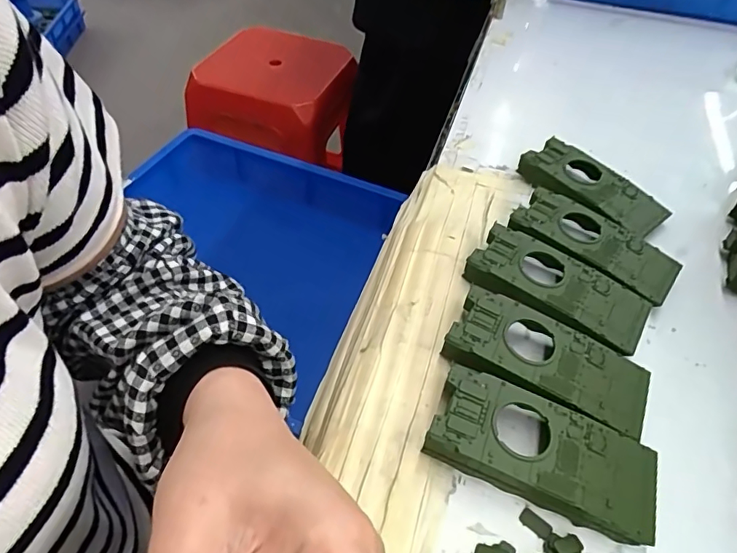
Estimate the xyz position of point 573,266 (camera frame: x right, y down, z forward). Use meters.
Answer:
(0.127, -0.006, 0.314)

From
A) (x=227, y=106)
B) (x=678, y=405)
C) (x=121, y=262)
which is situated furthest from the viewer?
(x=227, y=106)

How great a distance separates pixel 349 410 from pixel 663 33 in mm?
672

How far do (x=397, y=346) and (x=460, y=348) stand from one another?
0.118 feet

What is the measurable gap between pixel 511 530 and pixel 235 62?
3.167 ft

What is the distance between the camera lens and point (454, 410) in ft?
0.782

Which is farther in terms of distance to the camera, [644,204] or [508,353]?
[644,204]

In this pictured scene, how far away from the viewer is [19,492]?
0.588 ft

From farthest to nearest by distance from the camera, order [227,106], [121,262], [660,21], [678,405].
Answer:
[227,106] > [660,21] > [121,262] > [678,405]

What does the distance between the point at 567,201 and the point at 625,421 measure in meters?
0.158

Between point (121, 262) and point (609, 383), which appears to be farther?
point (121, 262)

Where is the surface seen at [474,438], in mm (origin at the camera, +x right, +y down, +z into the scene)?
(48, 74, 231)

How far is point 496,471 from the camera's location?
0.225 metres

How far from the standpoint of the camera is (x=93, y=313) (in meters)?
0.286

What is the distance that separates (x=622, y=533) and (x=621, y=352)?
96mm

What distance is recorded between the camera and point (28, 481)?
0.182 metres

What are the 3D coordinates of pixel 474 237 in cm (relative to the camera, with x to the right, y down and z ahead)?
(7.2, -2.7, 34.6)

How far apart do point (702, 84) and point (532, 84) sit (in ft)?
0.830

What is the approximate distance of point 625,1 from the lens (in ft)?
2.067

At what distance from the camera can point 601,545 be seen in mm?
225

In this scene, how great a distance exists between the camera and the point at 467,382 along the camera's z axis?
0.248 m

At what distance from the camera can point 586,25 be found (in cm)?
67.8

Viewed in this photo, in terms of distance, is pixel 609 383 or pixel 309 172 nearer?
pixel 609 383
